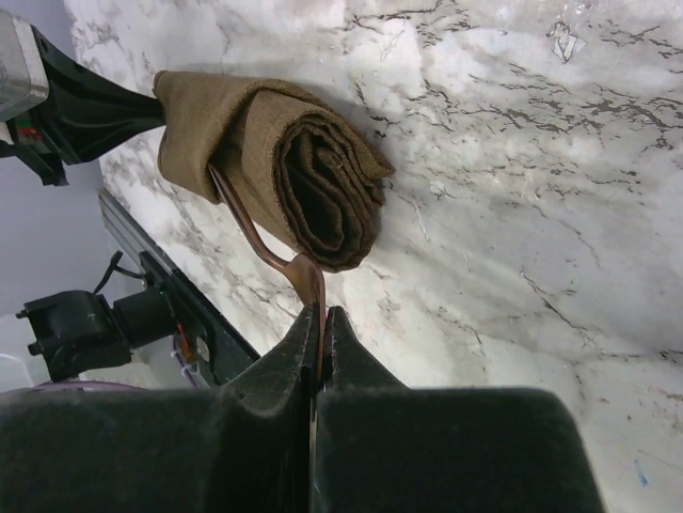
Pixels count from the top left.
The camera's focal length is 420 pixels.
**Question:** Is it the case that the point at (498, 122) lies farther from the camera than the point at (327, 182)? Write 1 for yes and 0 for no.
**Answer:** 0

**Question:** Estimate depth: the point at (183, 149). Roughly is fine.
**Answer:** Around 26 centimetres

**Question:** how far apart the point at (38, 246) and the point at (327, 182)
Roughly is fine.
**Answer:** Around 66 centimetres

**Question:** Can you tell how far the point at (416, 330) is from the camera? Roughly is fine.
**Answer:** Around 21 centimetres

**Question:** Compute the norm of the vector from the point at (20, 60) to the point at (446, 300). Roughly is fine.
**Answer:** Around 23 centimetres

